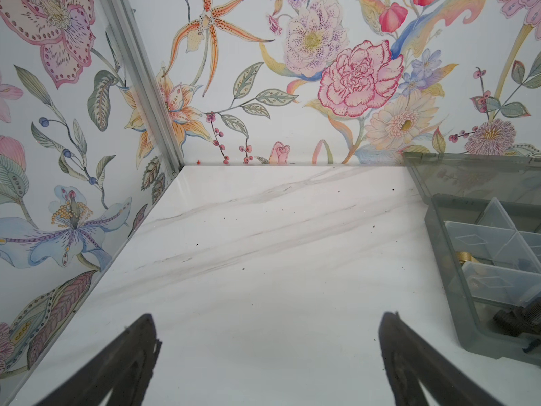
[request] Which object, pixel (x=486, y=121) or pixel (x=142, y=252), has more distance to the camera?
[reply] pixel (x=486, y=121)
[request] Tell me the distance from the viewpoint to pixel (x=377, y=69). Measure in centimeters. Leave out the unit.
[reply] 43.1
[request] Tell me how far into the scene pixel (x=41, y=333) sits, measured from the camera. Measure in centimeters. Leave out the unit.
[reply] 31.6
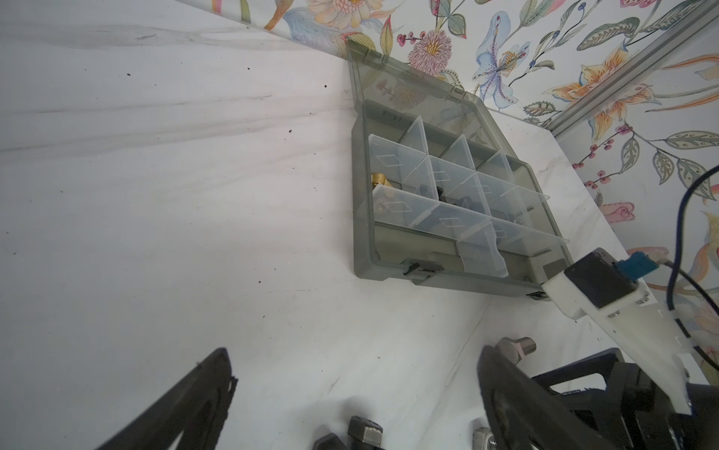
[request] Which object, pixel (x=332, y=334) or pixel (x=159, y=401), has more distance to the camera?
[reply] pixel (x=332, y=334)
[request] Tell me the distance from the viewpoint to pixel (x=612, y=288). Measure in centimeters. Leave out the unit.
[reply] 16.3
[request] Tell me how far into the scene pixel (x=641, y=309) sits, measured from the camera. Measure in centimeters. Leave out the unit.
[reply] 16.1
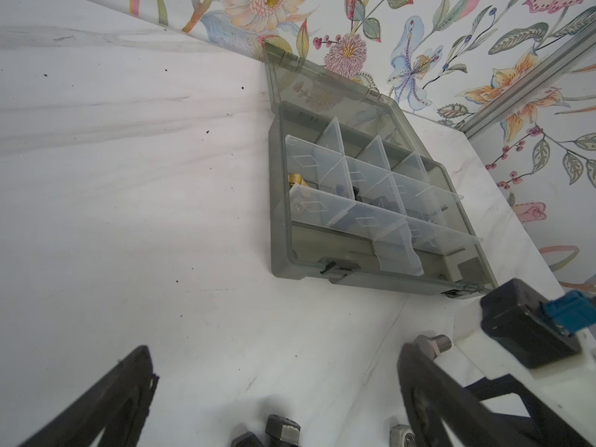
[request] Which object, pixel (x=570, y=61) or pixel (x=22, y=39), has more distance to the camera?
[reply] pixel (x=570, y=61)
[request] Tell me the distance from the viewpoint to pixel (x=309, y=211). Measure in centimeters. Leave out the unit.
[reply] 26.2
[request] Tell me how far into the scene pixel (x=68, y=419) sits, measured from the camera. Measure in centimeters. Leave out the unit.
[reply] 5.9
